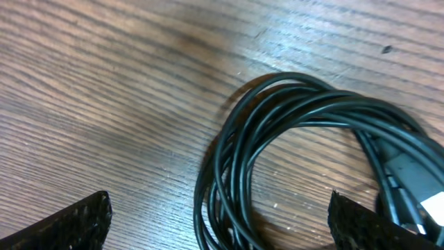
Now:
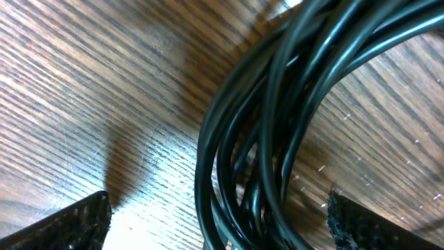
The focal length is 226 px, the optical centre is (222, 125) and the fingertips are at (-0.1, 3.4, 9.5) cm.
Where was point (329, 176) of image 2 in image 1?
[283, 208]
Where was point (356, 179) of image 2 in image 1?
[300, 206]
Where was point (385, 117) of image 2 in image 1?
[297, 167]
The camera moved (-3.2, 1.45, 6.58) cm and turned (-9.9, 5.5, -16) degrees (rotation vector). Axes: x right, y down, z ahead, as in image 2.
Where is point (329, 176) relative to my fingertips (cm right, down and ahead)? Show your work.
In image 1: (283, 208)
Lens distortion: small
Without the rotation = (283, 208) rotated by (9.9, -5.5, 16) degrees = (240, 175)
Parallax in x = 240 - 329 = -89 px
Pixels from centre = 240 - 222 = 18 px
Depth = (focal length * move right - pixels from centre * move ahead) / parallax = (226 * (-3.2) - 18 * 6.58) / (-89) = (-723.2 - 118.44) / (-89) = -841.64 / (-89) = 9.5 cm
Right of the camera = (x - centre x) * depth / focal length = (329 - 222) * 9.5 / 226 = 4.5 cm
Down from the camera = (y - centre y) * depth / focal length = (176 - 125) * 9.5 / 226 = 2.1 cm
From the fingertips = (right, down, depth) - fingertips = (4.5, 2.1, 9.5) - (-0.1, 3.4, 9.5) = (4.6, -1.3, 0.0) cm
Between the fingers? maybe
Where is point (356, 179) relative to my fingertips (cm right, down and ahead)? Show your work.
In image 1: (300, 206)
Lens distortion: small
Without the rotation = (300, 206) rotated by (9.9, -5.5, 16) degrees = (255, 177)
Parallax in x = 255 - 356 = -101 px
Pixels from centre = 255 - 222 = 33 px
Depth = (focal length * move right - pixels from centre * move ahead) / parallax = (226 * (-3.2) - 33 * 6.58) / (-101) = (-723.2 - 217.14) / (-101) = -940.34 / (-101) = 9.3 cm
Right of the camera = (x - centre x) * depth / focal length = (356 - 222) * 9.3 / 226 = 5.5 cm
Down from the camera = (y - centre y) * depth / focal length = (179 - 125) * 9.3 / 226 = 2.2 cm
From the fingertips = (right, down, depth) - fingertips = (5.5, 2.2, 9.3) - (-0.1, 3.4, 9.5) = (5.6, -1.2, -0.2) cm
Between the fingers? no
